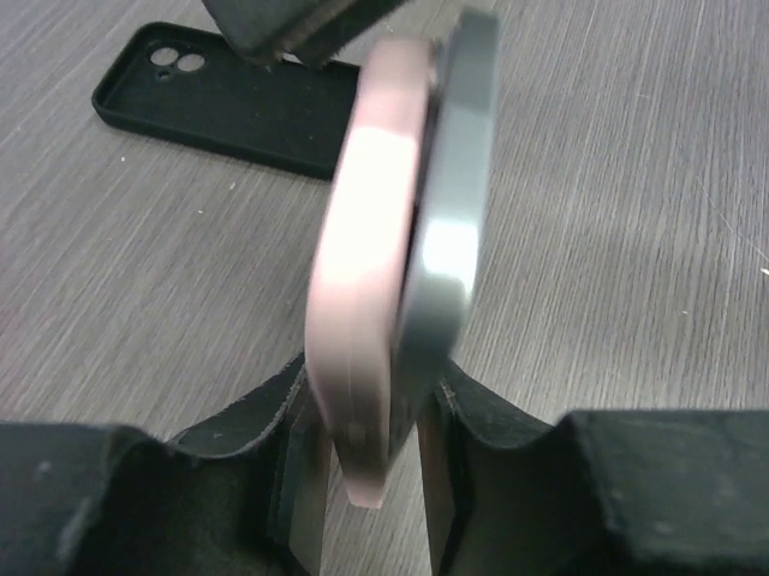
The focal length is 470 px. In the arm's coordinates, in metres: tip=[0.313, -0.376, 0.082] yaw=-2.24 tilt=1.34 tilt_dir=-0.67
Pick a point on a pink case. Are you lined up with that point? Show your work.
Pink case: pixel (358, 267)
Where the gripper would land if it went straight down: (375, 348)
Offset right in the image ≈ 0.000 m
Offset up in the image ≈ -0.022 m, ignoring height (the point only appears above the landing spot because of the viewpoint)
Image right, in the arm's axes = (cos(yaw), sin(yaw)) = (cos(-2.24), sin(-2.24)) = (-0.620, -0.784)
Image up, in the arm's axes = (-sin(yaw), cos(yaw)) = (0.784, -0.620)
Move = offset right * image right + offset up * image up = 0.000 * (-0.620, -0.784) + (-0.022) * (0.784, -0.620) = (-0.017, 0.014) m
Target = tip + move = (0.313, -0.376) + (-0.017, 0.014) = (0.296, -0.362) m
Distance to move = sqrt((-0.017)^2 + 0.014^2) = 0.022 m
Lined up (within 0.02 m)? 0.022 >= 0.02, so no
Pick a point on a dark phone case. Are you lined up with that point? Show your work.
Dark phone case: pixel (279, 117)
Where the gripper would land if it went straight down: (375, 348)
Offset right in the image ≈ -0.055 m
Offset up in the image ≈ 0.155 m
Image right, in the arm's axes = (cos(yaw), sin(yaw)) = (cos(-2.24), sin(-2.24)) = (-0.620, -0.784)
Image up, in the arm's axes = (-sin(yaw), cos(yaw)) = (0.784, -0.620)
Move = offset right * image right + offset up * image up = -0.055 * (-0.620, -0.784) + 0.155 * (0.784, -0.620) = (0.156, -0.053) m
Target = tip + move = (0.313, -0.376) + (0.156, -0.053) = (0.469, -0.429) m
Distance to move = sqrt(0.156^2 + (-0.053)^2) = 0.165 m
Lined up (within 0.02 m)? 0.165 >= 0.02, so no
